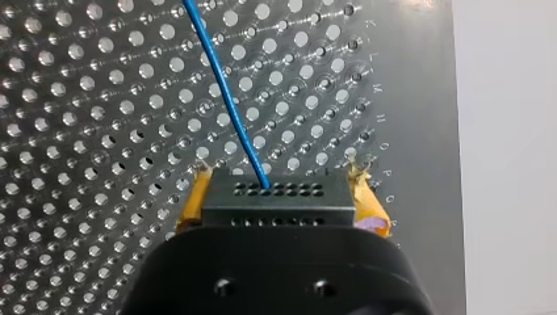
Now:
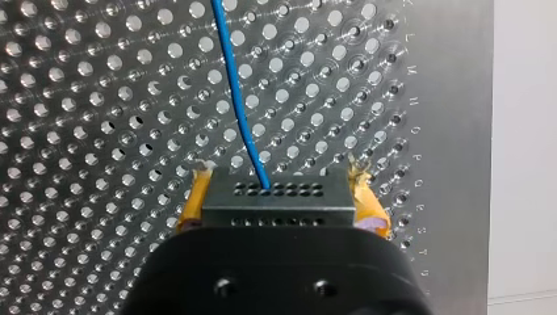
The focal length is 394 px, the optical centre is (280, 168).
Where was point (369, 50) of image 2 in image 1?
[335, 69]
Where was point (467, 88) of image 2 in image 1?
[433, 106]
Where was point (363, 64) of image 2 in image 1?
[330, 83]
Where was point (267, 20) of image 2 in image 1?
[235, 40]
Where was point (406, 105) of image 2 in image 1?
[374, 122]
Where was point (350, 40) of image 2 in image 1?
[316, 59]
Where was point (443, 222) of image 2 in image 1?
[418, 239]
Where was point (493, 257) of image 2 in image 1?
[471, 275]
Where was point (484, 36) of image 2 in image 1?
[447, 55]
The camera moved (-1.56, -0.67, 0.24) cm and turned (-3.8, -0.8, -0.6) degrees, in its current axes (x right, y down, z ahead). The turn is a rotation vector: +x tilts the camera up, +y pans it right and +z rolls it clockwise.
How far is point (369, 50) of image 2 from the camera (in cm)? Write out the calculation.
Match in image 1: (335, 69)
Lens distortion: small
Without the rotation = (335, 69) rotated by (3.8, 0.8, 0.6) degrees = (343, 41)
Parallax in x = 343 - 369 = -26 px
Pixels from centre = 343 - 280 = 63 px
Depth = (focal length * move right - pixels from centre * move ahead) / parallax = (394 * (-1.56) - 63 * 0.24) / (-26) = (-614.64 - 15.12) / (-26) = -629.76 / (-26) = 24.2 cm
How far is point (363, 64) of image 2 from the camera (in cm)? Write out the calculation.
Match in image 1: (330, 83)
Lens distortion: small
Without the rotation = (330, 83) rotated by (3.8, 0.8, 0.6) degrees = (338, 56)
Parallax in x = 338 - 363 = -25 px
Pixels from centre = 338 - 280 = 58 px
Depth = (focal length * move right - pixels from centre * move ahead) / parallax = (394 * (-1.56) - 58 * 0.24) / (-25) = (-614.64 - 13.92) / (-25) = -628.56 / (-25) = 25.1 cm
